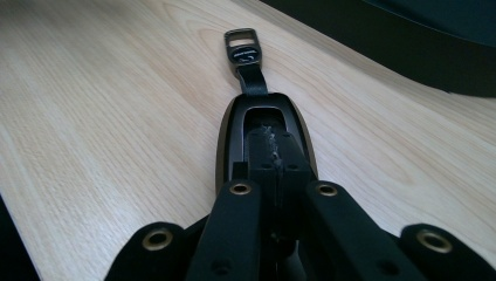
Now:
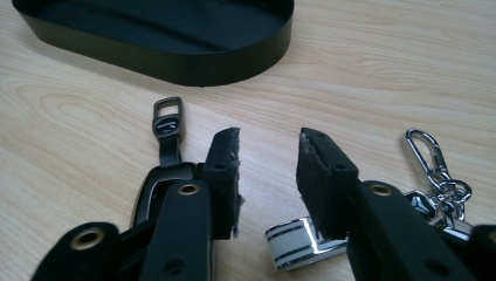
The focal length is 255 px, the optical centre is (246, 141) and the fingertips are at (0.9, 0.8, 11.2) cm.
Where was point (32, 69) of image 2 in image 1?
[212, 10]
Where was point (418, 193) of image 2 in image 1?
out of view
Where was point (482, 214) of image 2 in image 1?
out of view
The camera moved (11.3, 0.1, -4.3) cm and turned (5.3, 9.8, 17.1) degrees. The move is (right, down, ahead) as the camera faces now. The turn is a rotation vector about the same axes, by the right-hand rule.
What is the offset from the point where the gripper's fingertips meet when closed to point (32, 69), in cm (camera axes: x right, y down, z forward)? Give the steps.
Match in image 1: (212, 10)
Lens distortion: small
Corrected for the turn = (212, 10) rotated by (-5.3, -9.8, -17.1) degrees = (134, 55)
Parallax in x = 134 - 32 = 102 px
Pixels from centre = 134 - 246 = -112 px
Depth = (focal length * move right - pixels from centre * move ahead) / parallax = (255 * 11.3 - (-112) * (-4.3)) / 102 = (2881.5 - 481.6) / 102 = 2399.9 / 102 = 23.5 cm
Right of the camera ≈ -20.0 cm
Down from the camera ≈ -6.7 cm
From the fingertips = (right, down, depth) - fingertips = (-20.0, -6.7, 23.5) - (0.9, 0.8, 11.2) = (-20.9, -7.5, 12.3) cm
Would closing now pinch that exact spot? no
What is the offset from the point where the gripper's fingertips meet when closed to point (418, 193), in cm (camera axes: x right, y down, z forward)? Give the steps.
Match in image 1: out of view, so can't triangulate
Depth ≈ 13.4 cm
Right of the camera = (x - centre x) * depth / focal length = (418 - 246) * 13.4 / 255 = 9.0 cm
Down from the camera = (y - centre y) * depth / focal length = (193 - 141) * 13.4 / 255 = 2.7 cm
From the fingertips = (right, down, depth) - fingertips = (9.0, 2.7, 13.4) - (0.9, 0.8, 11.2) = (8.1, 1.9, 2.2) cm
Would closing now pinch that exact spot? no
